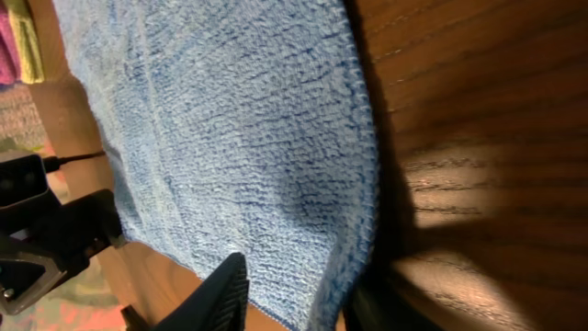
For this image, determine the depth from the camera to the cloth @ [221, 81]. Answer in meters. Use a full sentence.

The cloth @ [221, 81] appears at a camera distance of 0.109 m.

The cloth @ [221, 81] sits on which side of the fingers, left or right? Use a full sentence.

To reach the cloth @ [221, 81], the hand has to go left.

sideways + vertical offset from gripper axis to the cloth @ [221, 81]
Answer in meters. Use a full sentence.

The in-plane displacement from the gripper axis to the cloth @ [221, 81] amounts to 0.025 m to the left and 0.053 m up.

